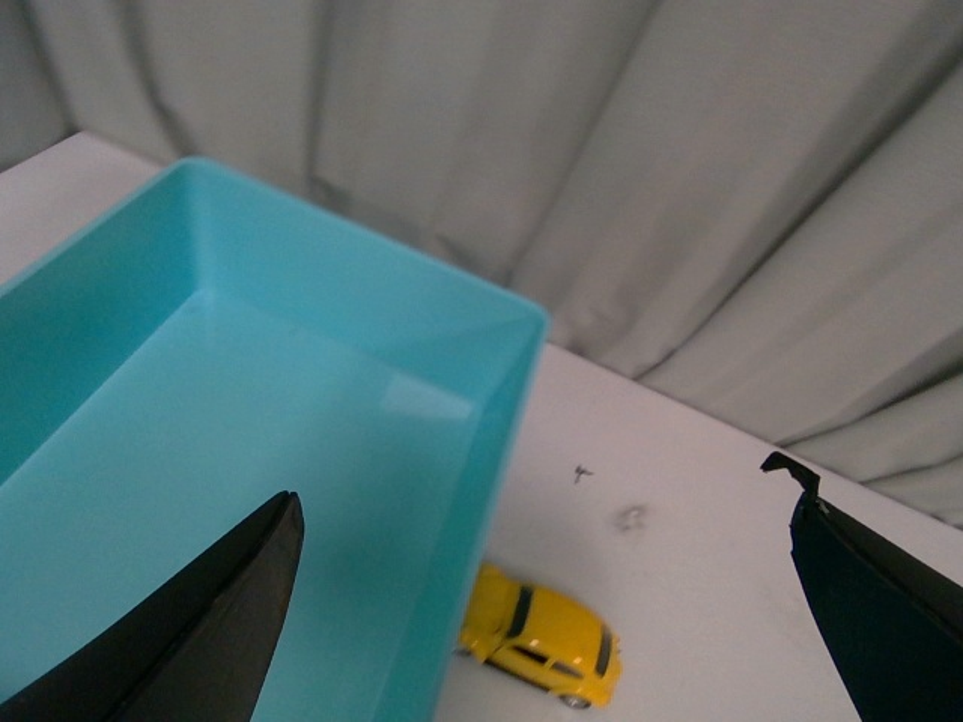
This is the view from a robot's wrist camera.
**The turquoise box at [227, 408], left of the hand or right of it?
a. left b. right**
a

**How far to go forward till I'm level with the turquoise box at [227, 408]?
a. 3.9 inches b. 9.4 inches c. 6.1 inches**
b

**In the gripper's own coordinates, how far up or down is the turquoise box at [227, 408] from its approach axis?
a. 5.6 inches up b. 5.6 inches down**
b

